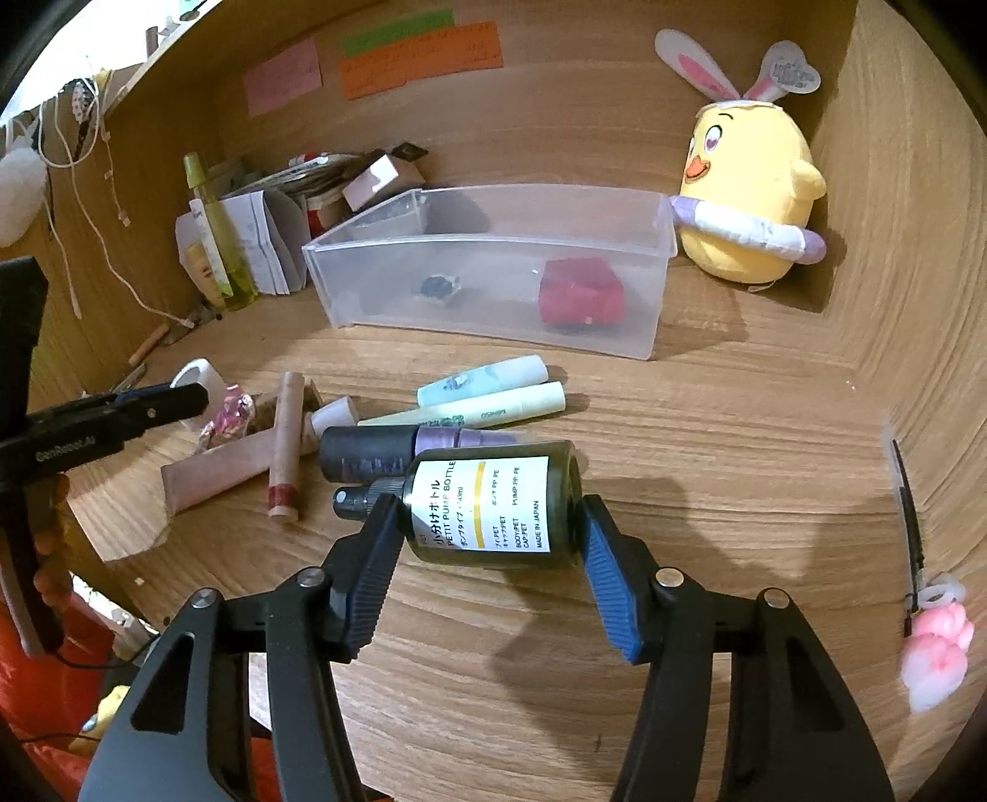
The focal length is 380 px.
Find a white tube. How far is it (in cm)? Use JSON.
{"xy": [522, 371], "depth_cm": 20.7}
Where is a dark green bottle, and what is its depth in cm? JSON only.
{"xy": [488, 505], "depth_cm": 10.2}
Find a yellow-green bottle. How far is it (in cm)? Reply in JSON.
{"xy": [231, 274], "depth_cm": 37.2}
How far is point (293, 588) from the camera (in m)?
0.067
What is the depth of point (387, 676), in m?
0.111
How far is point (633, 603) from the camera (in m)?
0.066
